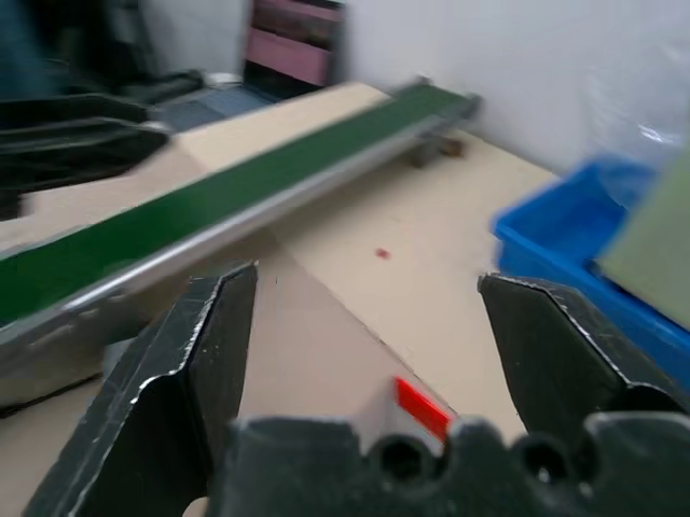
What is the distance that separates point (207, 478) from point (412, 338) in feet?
1.103

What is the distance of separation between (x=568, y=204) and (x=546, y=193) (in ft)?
0.187

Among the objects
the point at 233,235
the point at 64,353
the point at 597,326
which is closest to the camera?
the point at 597,326

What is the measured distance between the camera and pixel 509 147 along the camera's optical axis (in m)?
0.629

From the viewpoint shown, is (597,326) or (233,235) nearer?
(597,326)

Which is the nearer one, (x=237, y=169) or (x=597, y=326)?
(x=597, y=326)

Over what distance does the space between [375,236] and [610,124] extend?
291mm

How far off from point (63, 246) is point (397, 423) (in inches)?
12.64

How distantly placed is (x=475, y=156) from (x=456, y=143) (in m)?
0.039

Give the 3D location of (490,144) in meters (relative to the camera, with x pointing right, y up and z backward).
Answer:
(0.226, 0.170, -0.650)

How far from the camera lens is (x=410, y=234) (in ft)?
1.647

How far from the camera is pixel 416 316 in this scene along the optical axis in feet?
1.345

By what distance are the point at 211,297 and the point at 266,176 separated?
0.412 m

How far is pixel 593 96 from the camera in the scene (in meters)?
0.494

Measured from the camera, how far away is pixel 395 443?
5.2 centimetres

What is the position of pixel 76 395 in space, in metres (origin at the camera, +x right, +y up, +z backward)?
(-0.212, -0.112, -0.337)

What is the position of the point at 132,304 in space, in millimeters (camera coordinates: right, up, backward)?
(-174, -40, -354)

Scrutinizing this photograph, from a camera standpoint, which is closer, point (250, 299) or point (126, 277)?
point (250, 299)

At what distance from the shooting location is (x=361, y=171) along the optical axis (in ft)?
1.700

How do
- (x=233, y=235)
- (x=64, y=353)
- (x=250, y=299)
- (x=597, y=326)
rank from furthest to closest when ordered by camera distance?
(x=233, y=235) → (x=64, y=353) → (x=250, y=299) → (x=597, y=326)

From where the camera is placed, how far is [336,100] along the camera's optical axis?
78.6 centimetres

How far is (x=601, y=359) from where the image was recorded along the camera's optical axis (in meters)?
0.063

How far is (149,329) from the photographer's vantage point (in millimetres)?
66
